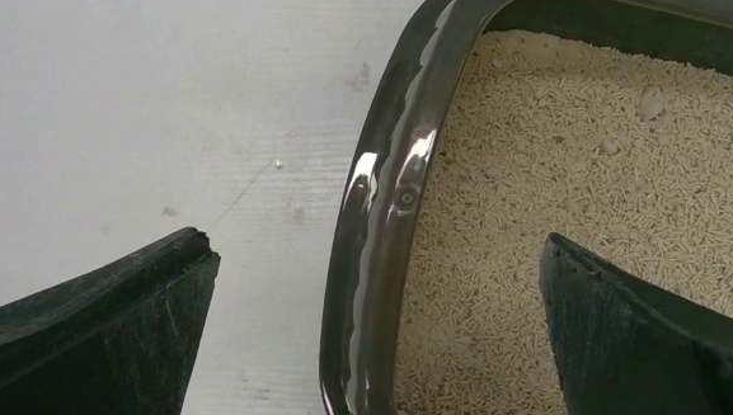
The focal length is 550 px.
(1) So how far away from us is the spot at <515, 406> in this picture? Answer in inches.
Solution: 11.6 in.
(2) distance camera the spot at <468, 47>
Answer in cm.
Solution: 20.7 cm.
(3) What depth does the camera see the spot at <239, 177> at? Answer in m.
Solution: 0.331 m.
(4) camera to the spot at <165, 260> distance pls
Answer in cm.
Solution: 12.2 cm.
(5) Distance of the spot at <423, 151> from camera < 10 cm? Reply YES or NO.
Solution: NO.
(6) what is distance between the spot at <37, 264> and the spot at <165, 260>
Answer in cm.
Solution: 27.0 cm.
